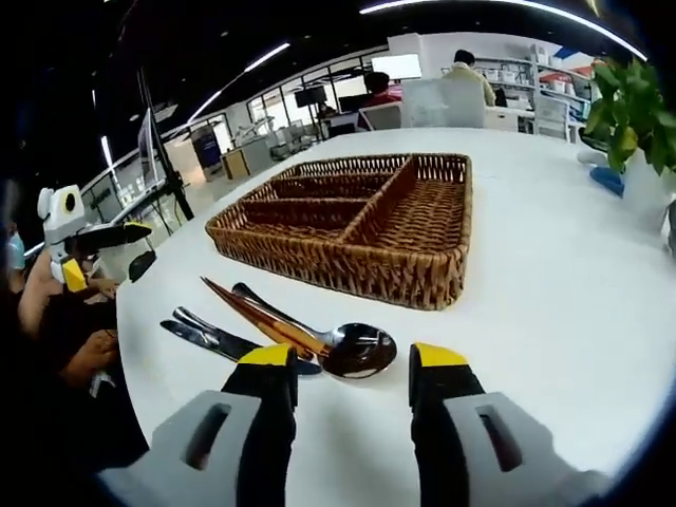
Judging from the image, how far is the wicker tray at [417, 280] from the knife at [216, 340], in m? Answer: 0.188 m
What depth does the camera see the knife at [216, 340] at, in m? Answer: 0.172 m
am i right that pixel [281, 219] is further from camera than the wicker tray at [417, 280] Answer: yes
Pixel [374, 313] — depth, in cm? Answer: 17.6 cm
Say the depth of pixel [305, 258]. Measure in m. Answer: 0.196 m
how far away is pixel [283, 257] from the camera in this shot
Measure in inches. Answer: 8.5 in
